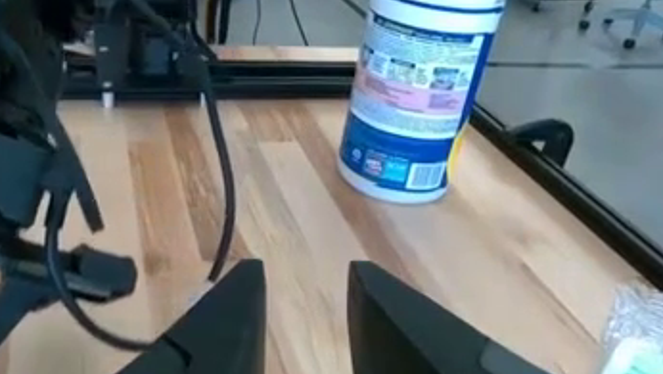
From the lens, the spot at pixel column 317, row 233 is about 521 mm away.
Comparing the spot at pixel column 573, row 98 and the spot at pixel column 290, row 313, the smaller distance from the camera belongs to the spot at pixel column 290, row 313.
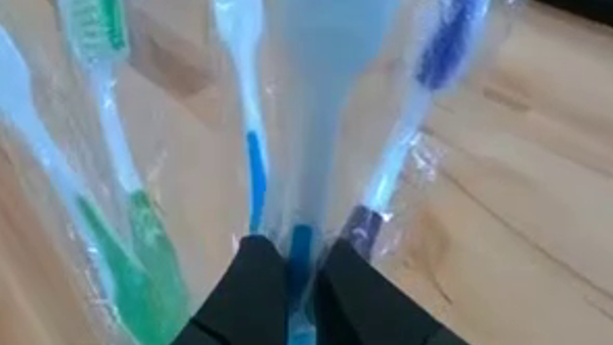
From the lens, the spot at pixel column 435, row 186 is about 337 mm away.
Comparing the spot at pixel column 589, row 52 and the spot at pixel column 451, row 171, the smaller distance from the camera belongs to the spot at pixel column 451, row 171.
